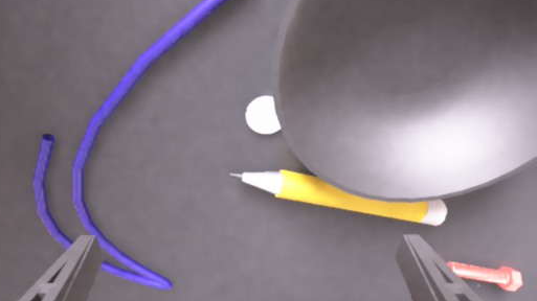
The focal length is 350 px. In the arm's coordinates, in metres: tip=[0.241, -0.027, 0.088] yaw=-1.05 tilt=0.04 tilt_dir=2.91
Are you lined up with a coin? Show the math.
Coin: pixel (262, 115)
Going straight down, the gripper lands at: (252, 105)
Error right in the picture ≈ 0.005 m
Error up in the picture ≈ -0.007 m
Picture right, in the arm's axes = (cos(yaw), sin(yaw)) = (cos(-1.05), sin(-1.05)) = (0.498, -0.867)
Picture up, in the arm's axes = (-sin(yaw), cos(yaw)) = (0.867, 0.498)
Move = error right · picture right + error up · picture up = 0.005 · (0.498, -0.867) + (-0.007) · (0.867, 0.498) = (-0.004, -0.008) m
Target = tip + move = (0.241, -0.027) + (-0.004, -0.008) = (0.237, -0.035) m
Distance to move = √((-0.004)² + (-0.008)²) = 0.009 m
Lined up (within 0.02 m)? 0.009 < 0.02, so yes
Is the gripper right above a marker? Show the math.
Marker: pixel (338, 199)
Going straight down, the gripper lands at: (252, 105)
Error right in the picture ≈ 0.055 m
Error up in the picture ≈ -0.058 m
Picture right, in the arm's axes = (cos(yaw), sin(yaw)) = (cos(-1.05), sin(-1.05)) = (0.498, -0.867)
Picture up, in the arm's axes = (-sin(yaw), cos(yaw)) = (0.867, 0.498)
Move = error right · picture right + error up · picture up = 0.055 · (0.498, -0.867) + (-0.058) · (0.867, 0.498) = (-0.023, -0.077) m
Target = tip + move = (0.241, -0.027) + (-0.023, -0.077) = (0.218, -0.104) m
Distance to move = √((-0.023)² + (-0.077)²) = 0.080 m
Lined up (within 0.02 m)? 0.080 ≥ 0.02, so no
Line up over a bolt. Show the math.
Bolt: pixel (498, 276)
Going straight down, the gripper lands at: (252, 105)
Error right in the picture ≈ 0.194 m
Error up in the picture ≈ -0.144 m
Picture right, in the arm's axes = (cos(yaw), sin(yaw)) = (cos(-1.05), sin(-1.05)) = (0.498, -0.867)
Picture up, in the arm's axes = (-sin(yaw), cos(yaw)) = (0.867, 0.498)
Move = error right · picture right + error up · picture up = 0.194 · (0.498, -0.867) + (-0.144) · (0.867, 0.498) = (-0.028, -0.240) m
Target = tip + move = (0.241, -0.027) + (-0.028, -0.240) = (0.213, -0.267) m
Distance to move = √((-0.028)² + (-0.240)²) = 0.242 m
Lined up before the move (within 0.02 m)? 0.242 ≥ 0.02, so no
